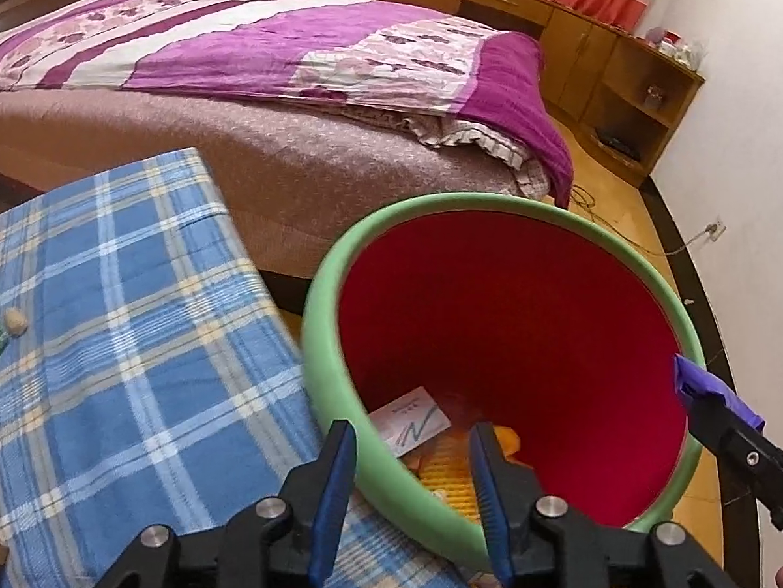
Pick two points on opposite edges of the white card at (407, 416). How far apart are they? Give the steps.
True span ≈ 4.6 cm
Endpoints: (397, 399), (423, 442)
Apparent span = √((423 − 397)² + (442 − 399)²) = 50 px
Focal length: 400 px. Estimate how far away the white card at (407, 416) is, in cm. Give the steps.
Depth = focal length × true span ÷ apparent span = 400 × 4.6 ÷ 50 = 36.8 cm
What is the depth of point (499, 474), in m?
0.092
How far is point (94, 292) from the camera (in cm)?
18.1
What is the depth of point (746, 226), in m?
1.054
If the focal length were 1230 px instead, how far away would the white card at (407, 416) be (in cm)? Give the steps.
Depth = focal length × true span ÷ apparent span = 1230 × 4.6 ÷ 50 = 113.2 cm
